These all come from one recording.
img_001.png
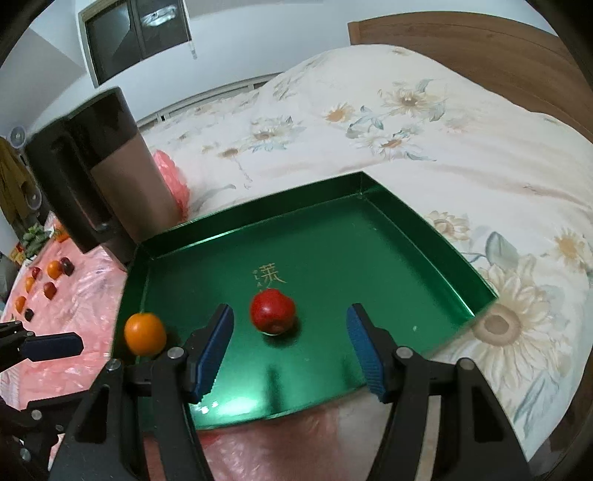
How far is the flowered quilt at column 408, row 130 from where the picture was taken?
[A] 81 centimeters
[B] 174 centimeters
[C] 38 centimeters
C
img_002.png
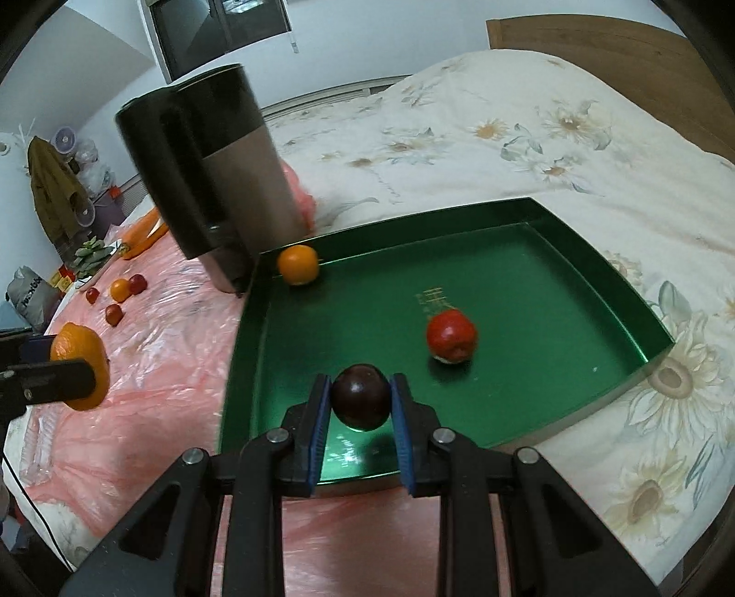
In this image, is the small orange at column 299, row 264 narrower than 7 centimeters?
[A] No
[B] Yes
B
